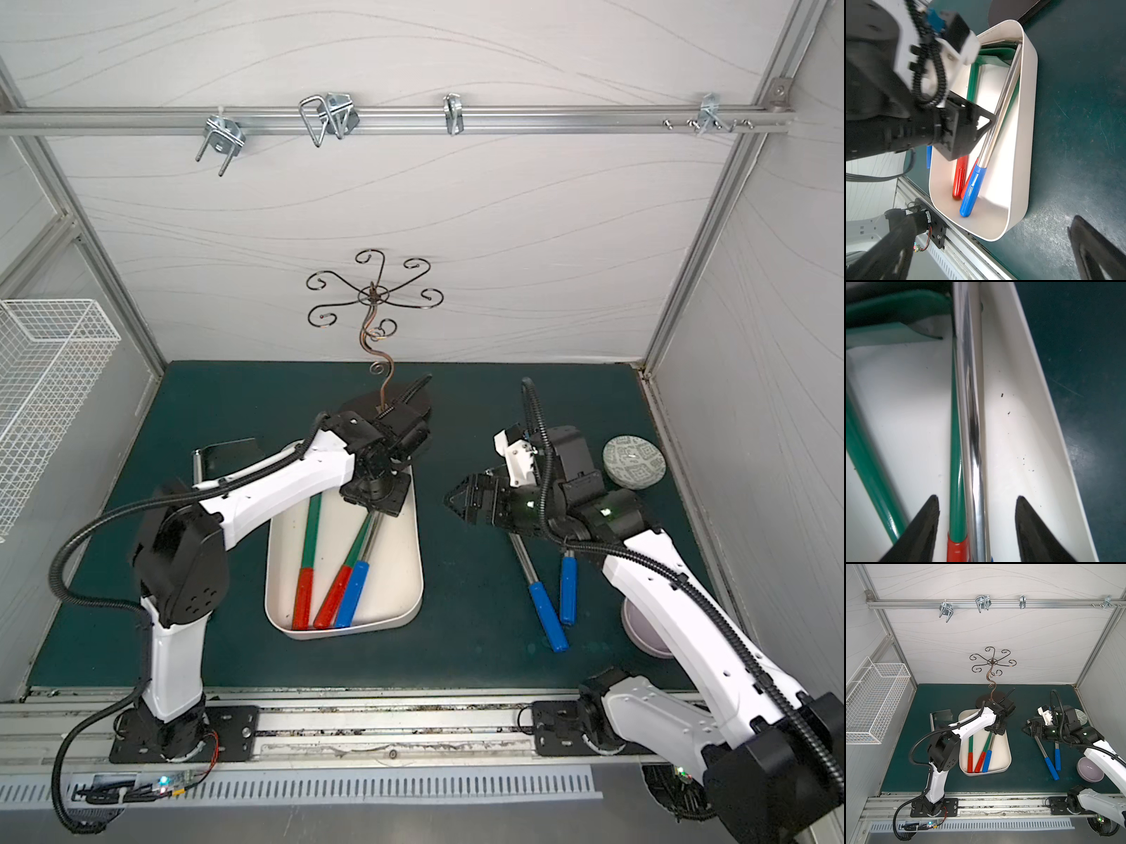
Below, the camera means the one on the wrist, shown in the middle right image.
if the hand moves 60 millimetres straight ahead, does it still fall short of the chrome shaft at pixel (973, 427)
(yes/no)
no

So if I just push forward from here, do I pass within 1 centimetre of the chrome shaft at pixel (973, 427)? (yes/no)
no

